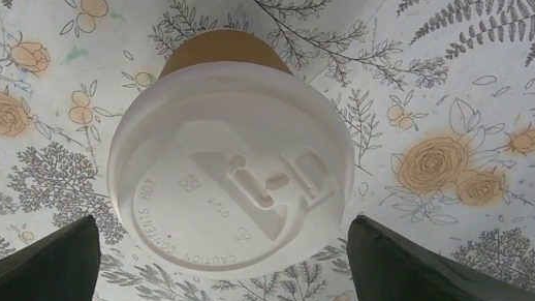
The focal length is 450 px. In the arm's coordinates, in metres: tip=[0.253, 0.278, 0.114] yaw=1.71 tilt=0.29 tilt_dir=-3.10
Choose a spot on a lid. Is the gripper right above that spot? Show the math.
Lid: pixel (232, 170)
Going straight down, the gripper lands at: (222, 209)
Error right in the image ≈ 0.003 m
Error up in the image ≈ 0.017 m
Image right, in the arm's axes = (cos(yaw), sin(yaw)) = (cos(1.71), sin(1.71)) = (-0.139, 0.990)
Image up, in the arm's axes = (-sin(yaw), cos(yaw)) = (-0.990, -0.139)
Move = error right · image right + error up · image up = 0.003 · (-0.139, 0.990) + 0.017 · (-0.990, -0.139) = (-0.017, 0.001) m
New position = tip + move = (0.253, 0.278) + (-0.017, 0.001) = (0.236, 0.279) m
Length of the move = √((-0.017)² + 0.001²) = 0.017 m
Lined up (within 0.02 m)? 0.017 < 0.02, so yes
